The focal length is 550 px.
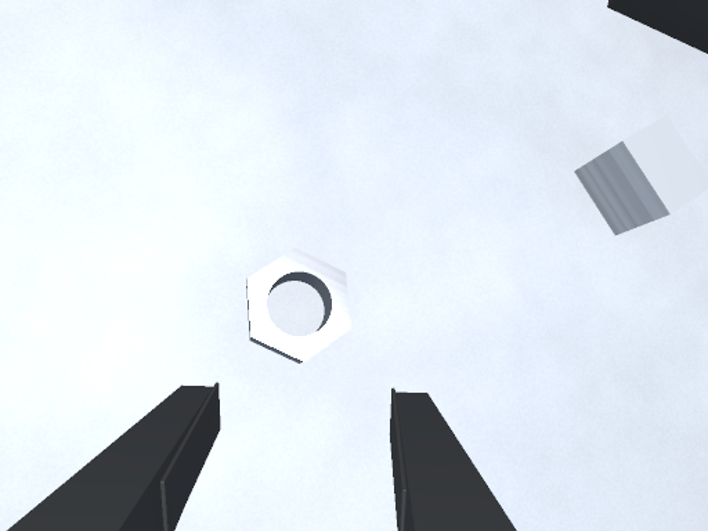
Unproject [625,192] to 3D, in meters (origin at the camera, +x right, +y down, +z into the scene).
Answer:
(0.083, -0.022, 0.168)

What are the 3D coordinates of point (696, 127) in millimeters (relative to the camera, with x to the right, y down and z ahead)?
(122, -49, 197)

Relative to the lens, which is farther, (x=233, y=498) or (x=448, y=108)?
(x=448, y=108)

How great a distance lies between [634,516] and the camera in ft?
0.534

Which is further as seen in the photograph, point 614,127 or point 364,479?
point 614,127

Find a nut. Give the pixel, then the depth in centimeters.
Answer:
(315,278), 14.7 centimeters

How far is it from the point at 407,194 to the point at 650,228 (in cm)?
8.5

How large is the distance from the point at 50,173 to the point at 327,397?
9.6 centimetres

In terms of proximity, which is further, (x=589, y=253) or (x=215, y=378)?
(x=589, y=253)

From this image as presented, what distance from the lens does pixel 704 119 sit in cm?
19.9

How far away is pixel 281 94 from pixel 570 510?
5.86 inches

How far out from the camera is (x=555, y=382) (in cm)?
16.6

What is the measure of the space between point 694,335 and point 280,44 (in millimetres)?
162

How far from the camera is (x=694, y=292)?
0.600ft

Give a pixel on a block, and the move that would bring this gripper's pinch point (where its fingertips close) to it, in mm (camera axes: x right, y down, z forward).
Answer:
[643,177], offset (93, -54, 50)

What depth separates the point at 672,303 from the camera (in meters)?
0.180

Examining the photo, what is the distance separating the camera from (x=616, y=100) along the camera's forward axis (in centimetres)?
19.2

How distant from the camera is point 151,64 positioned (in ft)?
0.529

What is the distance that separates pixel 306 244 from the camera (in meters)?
0.160
